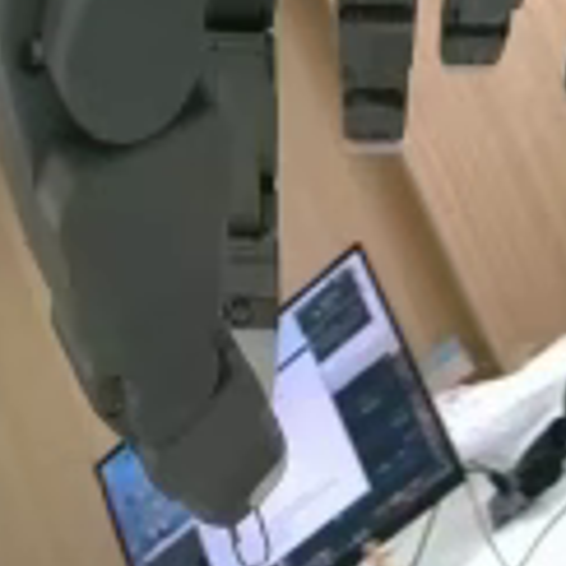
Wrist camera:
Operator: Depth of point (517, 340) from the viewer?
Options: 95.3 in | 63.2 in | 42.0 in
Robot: 95.3 in
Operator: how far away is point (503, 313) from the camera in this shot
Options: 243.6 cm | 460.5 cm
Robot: 243.6 cm
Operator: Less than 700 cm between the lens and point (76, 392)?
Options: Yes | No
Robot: Yes
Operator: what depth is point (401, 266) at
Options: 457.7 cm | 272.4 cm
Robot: 272.4 cm
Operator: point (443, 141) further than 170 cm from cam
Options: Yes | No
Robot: Yes
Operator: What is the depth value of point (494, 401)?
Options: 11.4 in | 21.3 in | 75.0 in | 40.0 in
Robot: 40.0 in
